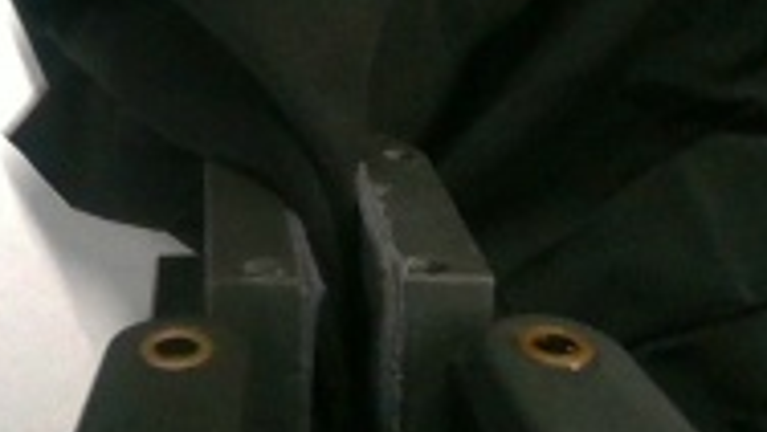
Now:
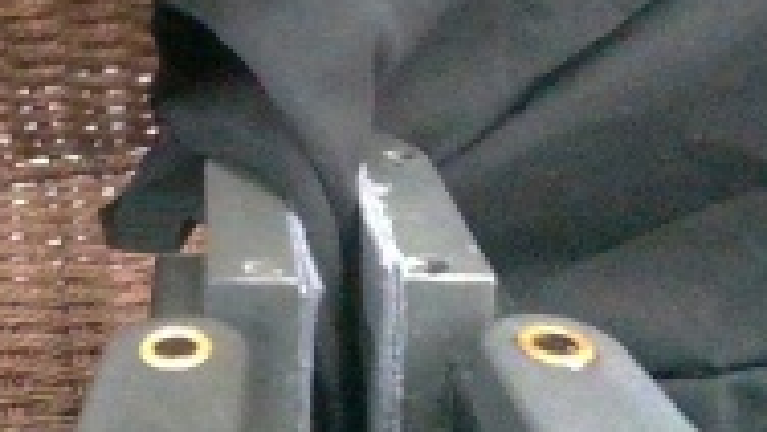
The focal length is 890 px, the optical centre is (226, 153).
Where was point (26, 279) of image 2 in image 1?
out of view
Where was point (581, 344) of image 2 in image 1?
on the gripper
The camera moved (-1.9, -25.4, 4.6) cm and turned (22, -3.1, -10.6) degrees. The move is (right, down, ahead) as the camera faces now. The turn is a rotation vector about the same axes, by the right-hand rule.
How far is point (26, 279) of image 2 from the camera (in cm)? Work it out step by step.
In image 1: out of view, so can't triangulate
Depth by eye ≈ 35.3 cm
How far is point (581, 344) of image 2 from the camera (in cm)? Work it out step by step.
In image 1: it moves with the camera, so can't triangulate
Depth by eye ≈ 6.9 cm
